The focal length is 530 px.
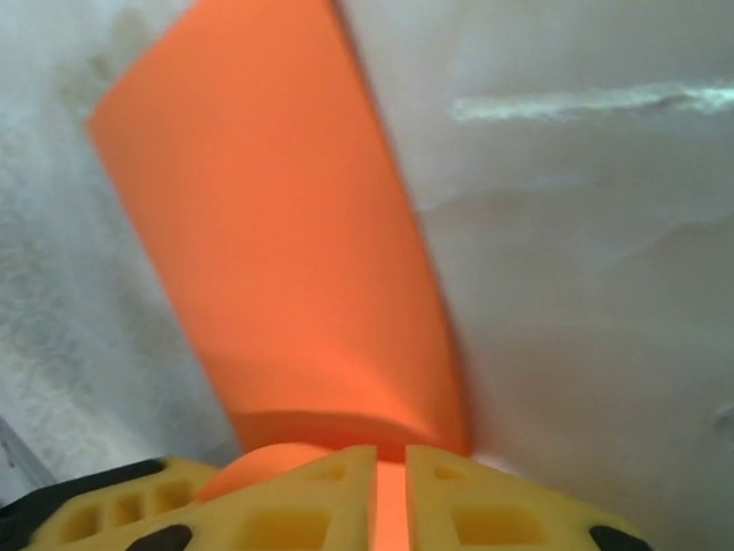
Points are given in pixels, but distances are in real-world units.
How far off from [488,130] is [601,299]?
0.095 feet

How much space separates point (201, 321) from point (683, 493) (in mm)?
129

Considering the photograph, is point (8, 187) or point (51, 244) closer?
point (51, 244)

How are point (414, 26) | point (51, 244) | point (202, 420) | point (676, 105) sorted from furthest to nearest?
point (51, 244) → point (202, 420) → point (414, 26) → point (676, 105)

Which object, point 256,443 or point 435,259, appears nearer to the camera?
point 435,259

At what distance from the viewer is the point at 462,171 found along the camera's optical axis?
0.081 m

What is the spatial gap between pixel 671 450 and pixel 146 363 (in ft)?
0.603

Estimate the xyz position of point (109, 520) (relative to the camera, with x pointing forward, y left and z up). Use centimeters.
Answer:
(13.9, 6.6, -6.3)

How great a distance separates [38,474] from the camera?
1.590 ft

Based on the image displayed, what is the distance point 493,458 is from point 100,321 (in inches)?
7.52

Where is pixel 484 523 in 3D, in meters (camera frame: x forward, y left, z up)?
(0.071, -0.016, -0.033)

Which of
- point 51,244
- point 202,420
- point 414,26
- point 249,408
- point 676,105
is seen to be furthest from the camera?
point 51,244

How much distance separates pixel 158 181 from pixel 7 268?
0.764 ft

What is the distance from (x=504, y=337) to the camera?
0.085 m

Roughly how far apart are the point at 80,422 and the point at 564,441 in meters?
0.311

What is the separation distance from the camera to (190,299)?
15.9cm

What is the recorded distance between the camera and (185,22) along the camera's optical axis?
4.65 inches

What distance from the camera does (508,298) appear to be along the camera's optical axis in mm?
82

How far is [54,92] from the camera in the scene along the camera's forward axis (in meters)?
0.186

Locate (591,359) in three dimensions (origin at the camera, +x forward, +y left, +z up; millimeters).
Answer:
(75, -33, -12)

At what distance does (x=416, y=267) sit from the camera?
9.3 centimetres

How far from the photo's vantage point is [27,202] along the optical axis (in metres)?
0.250

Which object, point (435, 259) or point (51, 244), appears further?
point (51, 244)
